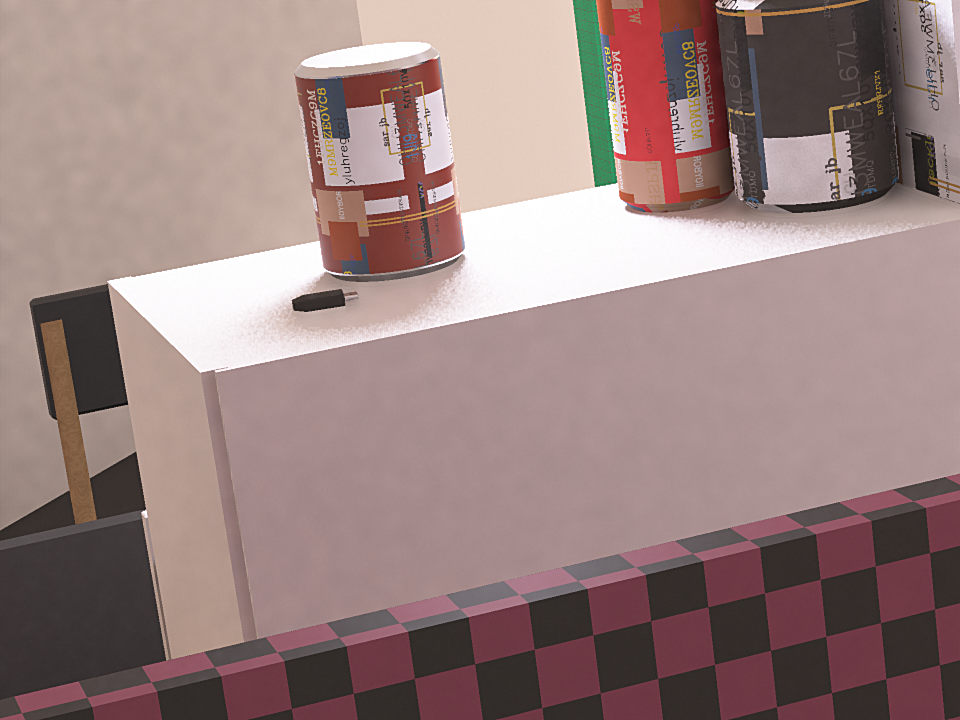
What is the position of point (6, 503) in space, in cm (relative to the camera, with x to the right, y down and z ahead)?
(-95.7, 29.0, 529.9)

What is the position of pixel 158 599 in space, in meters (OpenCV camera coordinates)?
(-0.196, 0.146, 1.599)

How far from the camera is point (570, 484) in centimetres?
125.3

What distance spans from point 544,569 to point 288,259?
24.9 centimetres

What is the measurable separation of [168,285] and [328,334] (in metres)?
0.177

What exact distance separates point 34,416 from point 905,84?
13.759 ft

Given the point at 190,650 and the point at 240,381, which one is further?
the point at 190,650

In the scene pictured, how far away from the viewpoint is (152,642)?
5.757ft

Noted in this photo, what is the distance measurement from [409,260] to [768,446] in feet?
0.662

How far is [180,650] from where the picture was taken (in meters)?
1.420

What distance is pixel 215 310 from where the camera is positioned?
1306 millimetres

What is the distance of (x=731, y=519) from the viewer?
1284mm

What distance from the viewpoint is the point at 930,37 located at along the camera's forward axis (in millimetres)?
1315

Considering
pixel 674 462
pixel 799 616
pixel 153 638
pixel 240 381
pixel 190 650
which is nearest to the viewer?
pixel 799 616

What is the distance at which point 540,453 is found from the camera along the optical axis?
4.084ft

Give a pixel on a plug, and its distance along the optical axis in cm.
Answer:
[322,300], 127.6 cm

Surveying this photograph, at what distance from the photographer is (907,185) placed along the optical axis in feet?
4.514
